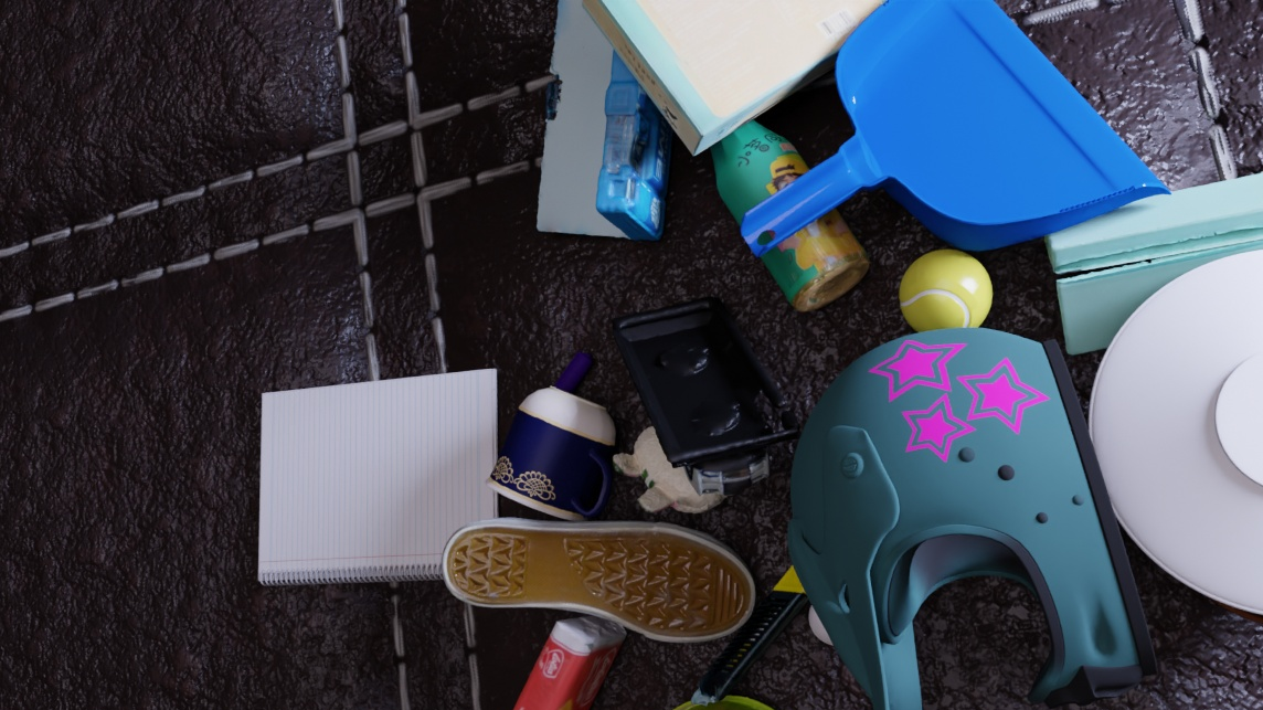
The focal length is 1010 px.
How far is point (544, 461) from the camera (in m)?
0.752
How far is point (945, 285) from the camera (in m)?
0.695
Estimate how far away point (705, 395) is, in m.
0.707
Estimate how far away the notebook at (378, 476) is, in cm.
89.7
